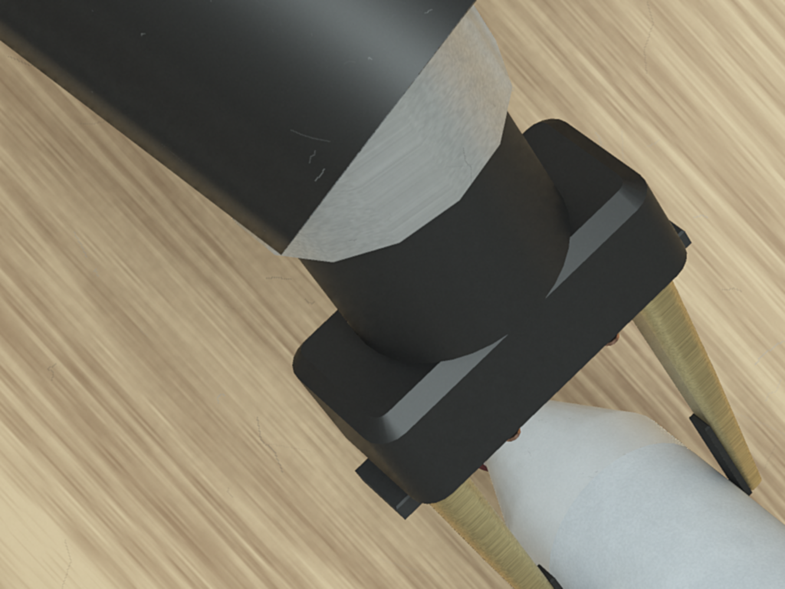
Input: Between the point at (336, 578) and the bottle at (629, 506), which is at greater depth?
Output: the point at (336, 578)
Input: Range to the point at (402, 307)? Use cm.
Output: 66.7 cm
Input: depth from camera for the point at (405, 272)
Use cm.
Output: 65.7 cm
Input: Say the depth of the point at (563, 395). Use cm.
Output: 97.1 cm
